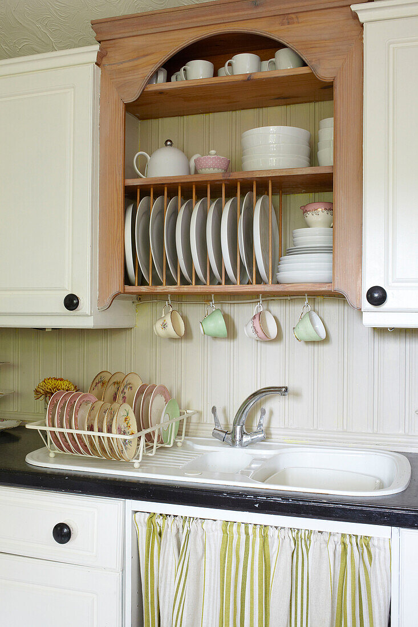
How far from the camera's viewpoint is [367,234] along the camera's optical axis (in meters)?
1.47

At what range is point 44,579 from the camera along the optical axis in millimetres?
1472

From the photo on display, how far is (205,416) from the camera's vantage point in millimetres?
1938

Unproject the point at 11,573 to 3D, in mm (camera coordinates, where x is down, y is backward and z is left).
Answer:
(708, -1506, 538)

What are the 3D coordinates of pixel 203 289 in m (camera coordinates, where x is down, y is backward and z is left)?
(-0.07, -1.67, 0.02)

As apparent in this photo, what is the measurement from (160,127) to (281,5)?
0.62 meters

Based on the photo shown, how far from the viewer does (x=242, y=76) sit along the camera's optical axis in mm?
1627

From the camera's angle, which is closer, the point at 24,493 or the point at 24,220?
the point at 24,493

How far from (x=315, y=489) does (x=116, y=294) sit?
839 millimetres

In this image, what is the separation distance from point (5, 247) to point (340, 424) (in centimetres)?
123

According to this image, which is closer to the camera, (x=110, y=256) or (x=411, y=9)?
(x=411, y=9)

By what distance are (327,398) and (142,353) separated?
0.68 m

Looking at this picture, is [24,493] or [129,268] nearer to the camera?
[24,493]

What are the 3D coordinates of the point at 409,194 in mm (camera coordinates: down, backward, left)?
(-311, -1436, -520)

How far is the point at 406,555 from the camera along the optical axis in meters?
1.21

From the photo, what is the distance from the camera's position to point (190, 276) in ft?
5.93

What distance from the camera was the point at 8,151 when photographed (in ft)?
5.94

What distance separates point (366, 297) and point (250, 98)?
31.0 inches

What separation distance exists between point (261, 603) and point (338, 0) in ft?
5.16

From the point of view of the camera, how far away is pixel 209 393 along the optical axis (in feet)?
6.35

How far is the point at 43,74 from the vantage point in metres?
1.78
